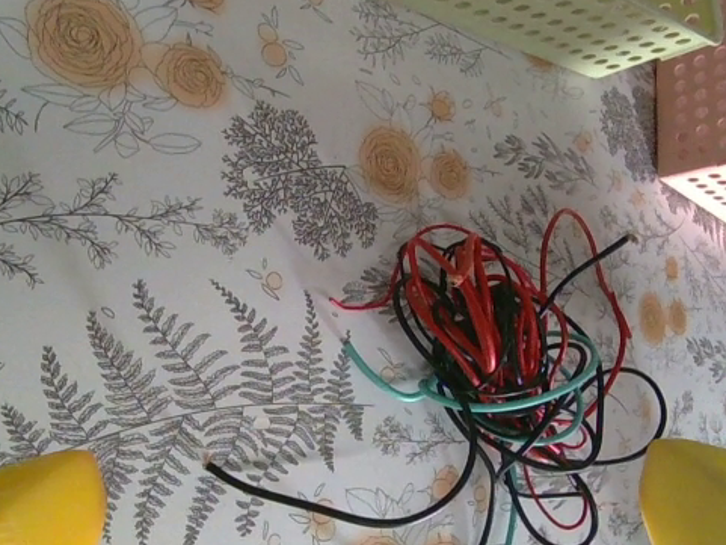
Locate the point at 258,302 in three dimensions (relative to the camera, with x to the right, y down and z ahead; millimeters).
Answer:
(-43, 12, 243)

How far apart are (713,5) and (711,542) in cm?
39.4

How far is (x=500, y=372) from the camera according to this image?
26.6 centimetres

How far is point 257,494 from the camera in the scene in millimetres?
232

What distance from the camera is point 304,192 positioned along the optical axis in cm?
26.3

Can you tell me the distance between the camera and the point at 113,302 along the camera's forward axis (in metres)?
0.208

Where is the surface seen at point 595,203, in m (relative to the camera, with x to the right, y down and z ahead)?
(0.162, -0.049, 0.408)

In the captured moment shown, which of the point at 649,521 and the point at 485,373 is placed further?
the point at 485,373

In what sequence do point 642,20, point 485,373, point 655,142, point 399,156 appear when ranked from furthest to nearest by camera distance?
point 655,142, point 642,20, point 399,156, point 485,373

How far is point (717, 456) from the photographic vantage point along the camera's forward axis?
0.275 ft

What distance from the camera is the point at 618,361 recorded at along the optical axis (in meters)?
0.345

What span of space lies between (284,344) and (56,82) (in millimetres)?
131

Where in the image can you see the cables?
(491, 349)

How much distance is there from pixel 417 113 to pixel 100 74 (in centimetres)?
16.0

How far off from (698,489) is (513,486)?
25.3 cm

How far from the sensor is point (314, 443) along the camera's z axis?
0.252m

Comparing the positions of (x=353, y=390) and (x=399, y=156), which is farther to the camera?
(x=399, y=156)

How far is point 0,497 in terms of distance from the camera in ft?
0.250
